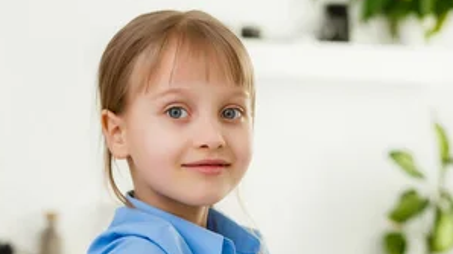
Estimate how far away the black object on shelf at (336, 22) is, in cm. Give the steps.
Edges: (334, 2), (334, 41)
True size ~ 13.5 cm
Size in the image = 41 - 2 = 39 px
Focal length ~ 1060 px
Distance = focal length * true size / size in the image = 1060 * 13.5 / 39 = 366.9 cm
